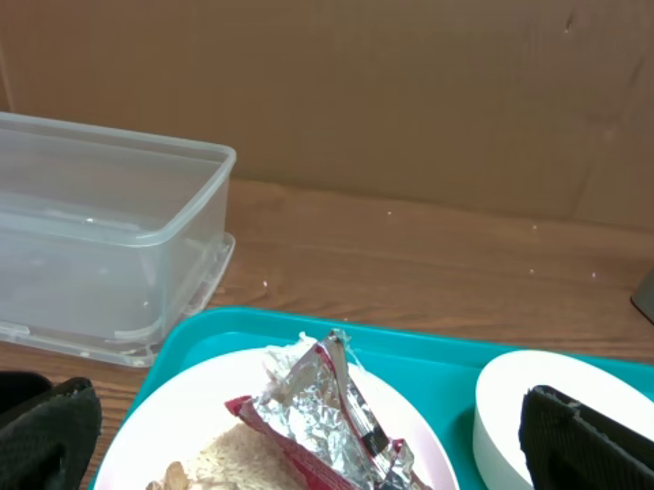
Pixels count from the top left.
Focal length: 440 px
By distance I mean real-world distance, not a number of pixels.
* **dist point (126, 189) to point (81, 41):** 25.0 cm
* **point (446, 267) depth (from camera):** 48.0 cm
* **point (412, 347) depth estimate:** 35.1 cm
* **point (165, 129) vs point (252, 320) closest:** Point (252, 320)
